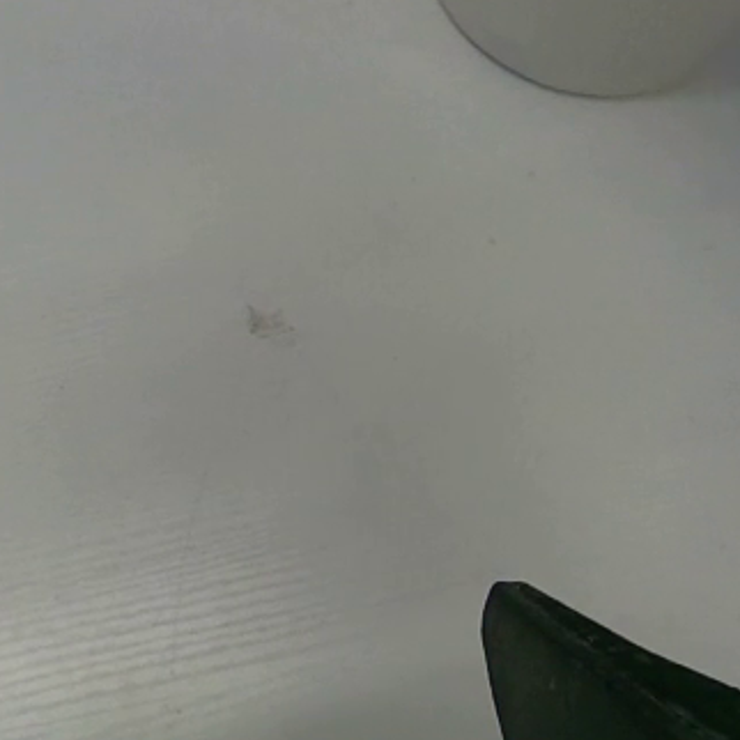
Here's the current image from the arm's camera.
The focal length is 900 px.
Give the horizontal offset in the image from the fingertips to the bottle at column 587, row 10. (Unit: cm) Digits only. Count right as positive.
14
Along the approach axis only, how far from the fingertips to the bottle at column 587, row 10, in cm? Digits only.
30
